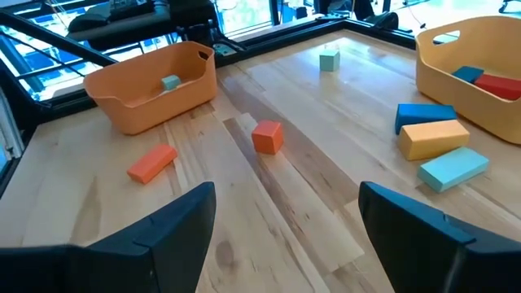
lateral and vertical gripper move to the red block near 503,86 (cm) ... 30.7 to the right, 0.8 up
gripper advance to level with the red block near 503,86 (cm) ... 26.2
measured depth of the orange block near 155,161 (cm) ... 34.2
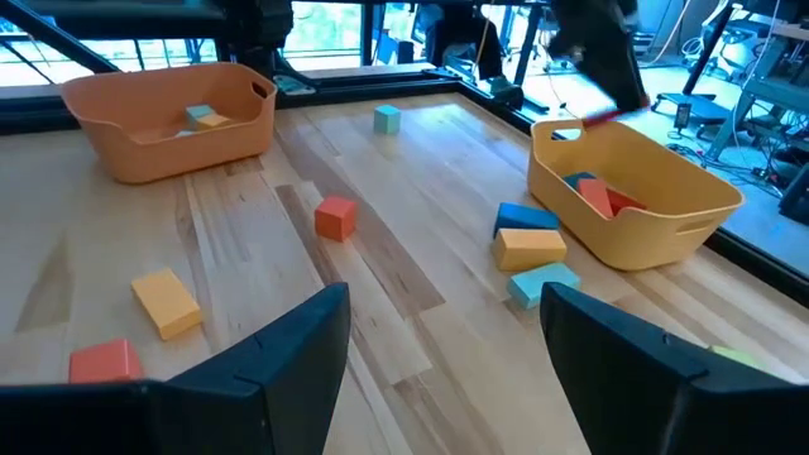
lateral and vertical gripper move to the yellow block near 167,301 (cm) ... 19.3 to the left, 10.1 down
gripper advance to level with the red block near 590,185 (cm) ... 37.1
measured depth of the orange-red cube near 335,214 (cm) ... 38.8
